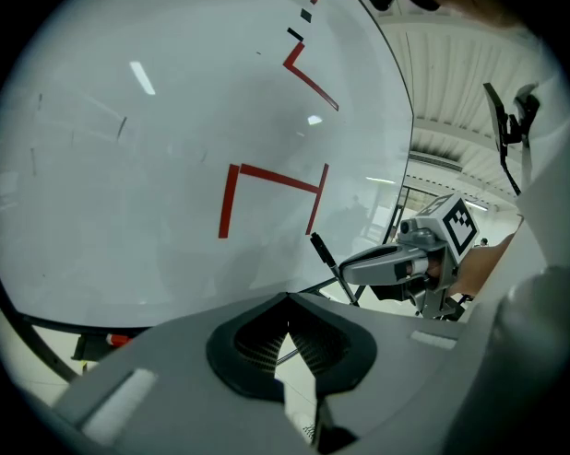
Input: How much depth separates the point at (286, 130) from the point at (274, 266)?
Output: 6.9cm.
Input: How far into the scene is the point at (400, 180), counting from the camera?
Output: 56.1cm.
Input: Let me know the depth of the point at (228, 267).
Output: 16.9cm.
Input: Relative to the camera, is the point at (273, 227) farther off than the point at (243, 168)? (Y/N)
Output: Y.
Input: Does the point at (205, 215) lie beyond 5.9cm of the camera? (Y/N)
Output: Y.
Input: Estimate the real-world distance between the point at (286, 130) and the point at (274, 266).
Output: 19.6cm.
